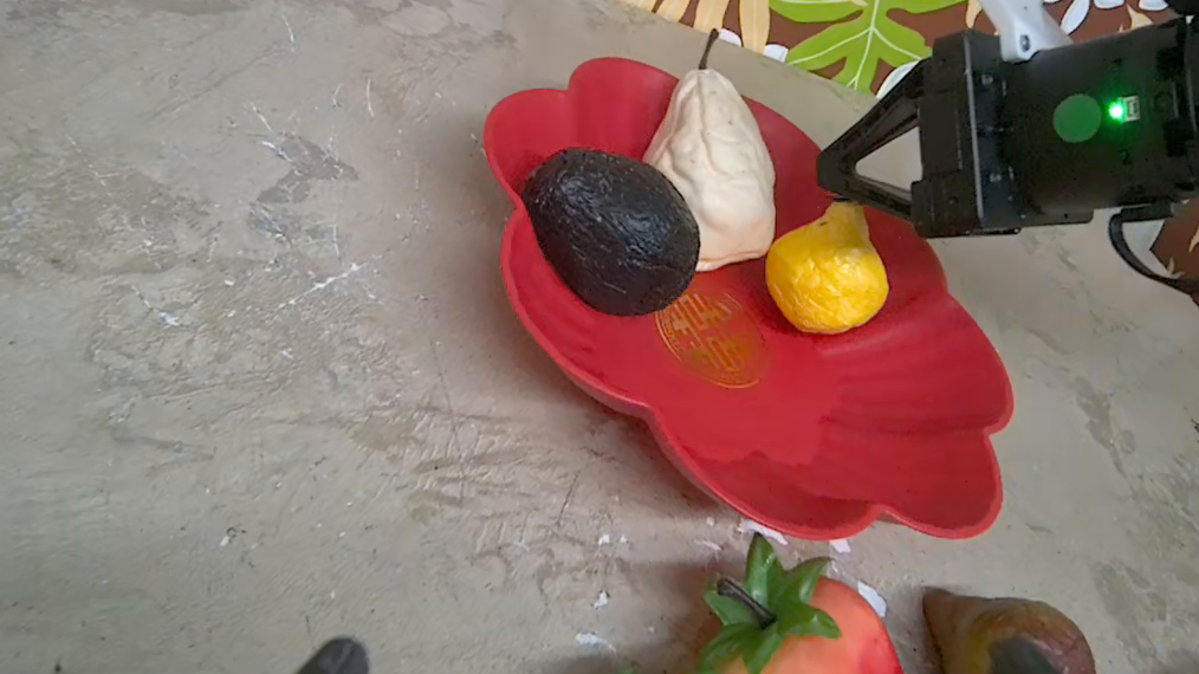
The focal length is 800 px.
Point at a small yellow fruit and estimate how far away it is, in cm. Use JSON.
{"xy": [828, 278], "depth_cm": 37.8}
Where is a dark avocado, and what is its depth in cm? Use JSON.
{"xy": [615, 224], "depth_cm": 31.1}
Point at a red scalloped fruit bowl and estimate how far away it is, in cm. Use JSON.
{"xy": [828, 431], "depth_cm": 36.2}
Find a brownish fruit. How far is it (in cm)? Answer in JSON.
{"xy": [970, 622], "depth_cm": 28.6}
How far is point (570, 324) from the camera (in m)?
0.318
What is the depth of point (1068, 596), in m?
0.369
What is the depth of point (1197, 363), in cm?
63.9
